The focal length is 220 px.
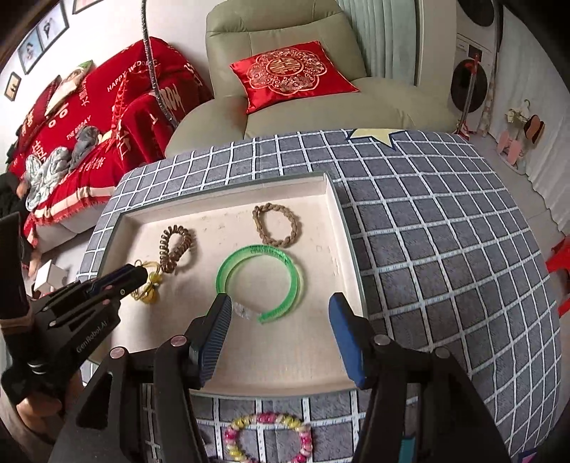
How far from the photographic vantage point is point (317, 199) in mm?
249

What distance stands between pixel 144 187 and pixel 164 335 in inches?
11.30

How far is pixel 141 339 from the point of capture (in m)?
0.185

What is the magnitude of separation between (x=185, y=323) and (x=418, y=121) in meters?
0.744

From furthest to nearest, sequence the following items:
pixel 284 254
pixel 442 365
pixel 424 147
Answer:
1. pixel 424 147
2. pixel 284 254
3. pixel 442 365

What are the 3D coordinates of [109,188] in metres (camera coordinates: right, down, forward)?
(-0.781, -0.253, 0.762)

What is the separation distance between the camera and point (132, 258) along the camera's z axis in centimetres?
24.7

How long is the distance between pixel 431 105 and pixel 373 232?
2.202 ft

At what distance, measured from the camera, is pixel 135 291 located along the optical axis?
0.211 meters

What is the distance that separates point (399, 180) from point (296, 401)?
0.281 m

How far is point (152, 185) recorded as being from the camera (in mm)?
340

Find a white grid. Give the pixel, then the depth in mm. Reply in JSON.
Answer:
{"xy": [428, 249], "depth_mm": 196}

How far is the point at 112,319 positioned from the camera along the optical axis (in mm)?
111

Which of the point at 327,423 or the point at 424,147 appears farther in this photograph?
the point at 424,147

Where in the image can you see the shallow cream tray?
[342,213]

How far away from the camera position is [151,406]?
0.478 feet

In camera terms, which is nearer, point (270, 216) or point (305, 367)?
point (305, 367)

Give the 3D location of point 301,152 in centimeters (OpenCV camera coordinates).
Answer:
(3.4, -13.7, 31.1)

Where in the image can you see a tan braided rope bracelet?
[276,224]

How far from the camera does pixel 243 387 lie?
15.4cm

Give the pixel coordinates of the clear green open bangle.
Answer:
(262, 281)
